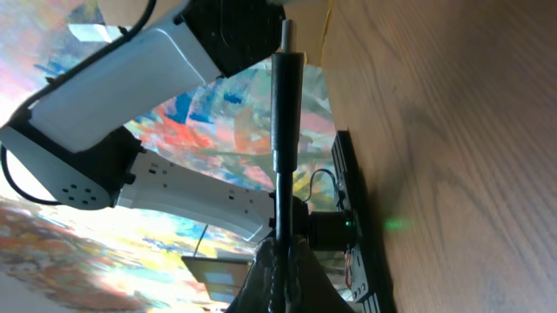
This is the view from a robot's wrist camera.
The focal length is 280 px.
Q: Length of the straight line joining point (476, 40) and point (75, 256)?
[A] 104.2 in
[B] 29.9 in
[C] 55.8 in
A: [A] 104.2 in
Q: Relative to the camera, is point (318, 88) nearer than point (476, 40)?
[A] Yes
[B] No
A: [B] No
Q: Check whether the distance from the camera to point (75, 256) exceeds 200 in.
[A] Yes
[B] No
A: [B] No
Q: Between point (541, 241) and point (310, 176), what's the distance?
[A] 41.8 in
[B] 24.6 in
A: [A] 41.8 in
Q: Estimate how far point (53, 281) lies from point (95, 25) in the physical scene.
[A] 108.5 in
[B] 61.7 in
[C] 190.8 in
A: [A] 108.5 in
